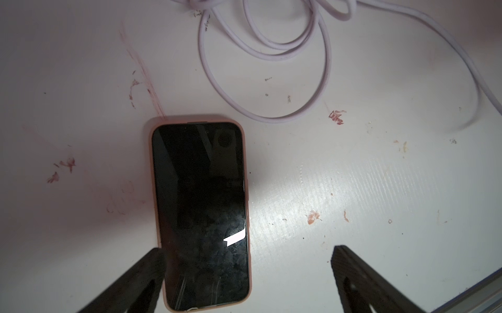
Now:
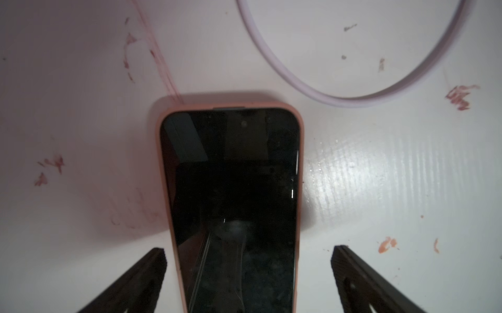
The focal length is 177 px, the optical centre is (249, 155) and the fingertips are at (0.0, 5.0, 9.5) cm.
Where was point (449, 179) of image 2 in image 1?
[342, 167]
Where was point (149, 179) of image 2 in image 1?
[140, 174]
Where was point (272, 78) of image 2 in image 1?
[224, 106]
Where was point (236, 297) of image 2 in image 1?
[205, 263]
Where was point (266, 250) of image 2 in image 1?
[225, 221]
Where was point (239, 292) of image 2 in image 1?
[207, 260]
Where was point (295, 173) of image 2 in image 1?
[240, 162]
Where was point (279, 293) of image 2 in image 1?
[237, 258]
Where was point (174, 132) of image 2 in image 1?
[161, 138]
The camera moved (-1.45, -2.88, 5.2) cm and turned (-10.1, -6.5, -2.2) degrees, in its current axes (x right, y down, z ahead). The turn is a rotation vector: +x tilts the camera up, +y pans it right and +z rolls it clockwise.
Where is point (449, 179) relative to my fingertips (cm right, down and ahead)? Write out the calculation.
Same point in image 1: (342, 167)
Lens distortion: small
With the camera's turn undone = (342, 167) rotated by (10.1, 6.5, 2.2) degrees = (370, 140)
Disparity in x = 370 - 449 = -79 px
Pixels from centre = 370 - 249 = 121 px
Depth = (focal length × move right - pixels from centre × move ahead) / disparity = (177 × (-1.45) - 121 × 5.2) / (-79) = (-256.65 - 629.2) / (-79) = -885.85 / (-79) = 11.2 cm
Right of the camera = (x - centre x) × depth / focal length = (449 - 249) × 11.2 / 177 = 12.7 cm
Down from the camera = (y - centre y) × depth / focal length = (179 - 155) × 11.2 / 177 = 1.5 cm
From the fingertips = (right, down, depth) - fingertips = (12.7, 1.5, 11.2) - (0.0, 5.0, 9.5) = (12.7, -3.5, 1.7) cm
Between the fingers? no
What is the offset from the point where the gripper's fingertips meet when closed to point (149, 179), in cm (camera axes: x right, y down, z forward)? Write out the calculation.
Same point in image 1: (140, 174)
Lens distortion: small
With the camera's turn undone = (140, 174) rotated by (10.1, 6.5, 2.2) degrees = (166, 139)
Disparity in y = 139 - 179 = -40 px
Pixels from centre = 139 - 155 = -16 px
Depth = (focal length × move down - pixels from centre × move ahead) / disparity = (177 × (-2.88) - (-16) × 5.2) / (-40) = (-509.76 - (-83.2)) / (-40) = -426.56 / (-40) = 10.7 cm
Right of the camera = (x - centre x) × depth / focal length = (149 - 249) × 10.7 / 177 = -6.0 cm
Down from the camera = (y - centre y) × depth / focal length = (179 - 155) × 10.7 / 177 = 1.5 cm
From the fingertips = (right, down, depth) - fingertips = (-6.0, 1.5, 10.7) - (0.0, 5.0, 9.5) = (-6.0, -3.5, 1.2) cm
Between the fingers? no
